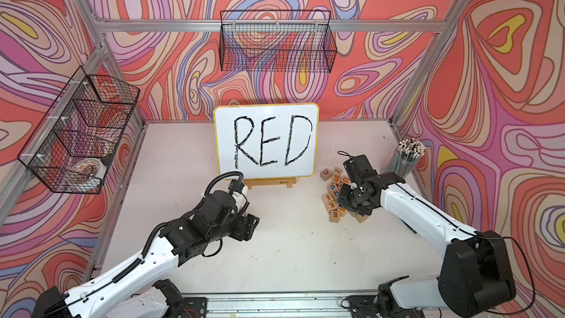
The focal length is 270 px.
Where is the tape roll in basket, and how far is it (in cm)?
(95, 167), 73.7 cm
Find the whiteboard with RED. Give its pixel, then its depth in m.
(253, 141), 0.914 m
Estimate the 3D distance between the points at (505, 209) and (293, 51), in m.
0.804
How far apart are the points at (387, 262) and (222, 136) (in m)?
0.662
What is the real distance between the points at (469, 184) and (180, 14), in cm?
108.7
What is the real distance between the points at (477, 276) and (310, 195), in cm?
56.8
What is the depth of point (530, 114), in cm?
64.3
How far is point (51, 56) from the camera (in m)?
0.729
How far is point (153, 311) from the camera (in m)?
0.597
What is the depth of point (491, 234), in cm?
44.7
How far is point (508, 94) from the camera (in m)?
0.698
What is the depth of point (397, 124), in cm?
125.6
